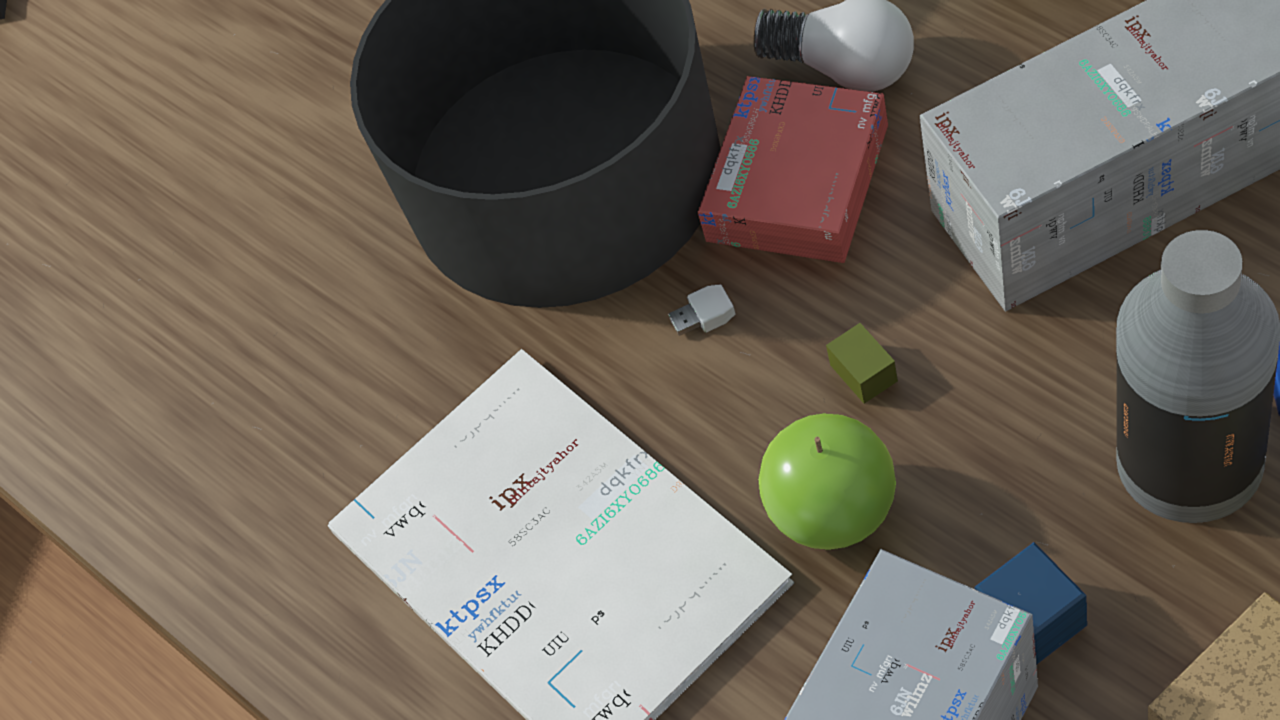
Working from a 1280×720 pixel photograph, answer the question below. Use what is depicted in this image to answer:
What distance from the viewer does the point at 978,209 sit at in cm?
96.1

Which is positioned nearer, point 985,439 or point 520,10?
point 985,439

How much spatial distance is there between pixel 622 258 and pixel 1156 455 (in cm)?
28.1

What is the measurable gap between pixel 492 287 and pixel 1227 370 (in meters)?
0.375

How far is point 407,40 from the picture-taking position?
1.077m

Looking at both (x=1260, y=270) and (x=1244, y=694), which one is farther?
(x=1260, y=270)

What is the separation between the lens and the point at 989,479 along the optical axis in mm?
958

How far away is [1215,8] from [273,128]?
19.55 inches

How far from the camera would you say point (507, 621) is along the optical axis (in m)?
0.956

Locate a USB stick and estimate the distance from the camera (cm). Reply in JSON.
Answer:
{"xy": [703, 310], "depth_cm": 102.4}

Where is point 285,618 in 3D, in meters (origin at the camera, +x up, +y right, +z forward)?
(-0.120, -0.165, 0.988)

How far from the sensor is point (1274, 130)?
0.987 meters

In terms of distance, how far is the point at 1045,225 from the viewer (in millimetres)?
961

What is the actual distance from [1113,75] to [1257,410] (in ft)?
0.613

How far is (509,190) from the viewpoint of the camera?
1.093 m

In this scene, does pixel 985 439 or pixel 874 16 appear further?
pixel 874 16

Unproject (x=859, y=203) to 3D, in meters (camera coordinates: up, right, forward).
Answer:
(0.077, 0.108, 1.043)

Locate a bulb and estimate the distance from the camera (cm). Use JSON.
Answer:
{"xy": [841, 41], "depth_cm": 105.4}

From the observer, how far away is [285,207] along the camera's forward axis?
3.675 feet
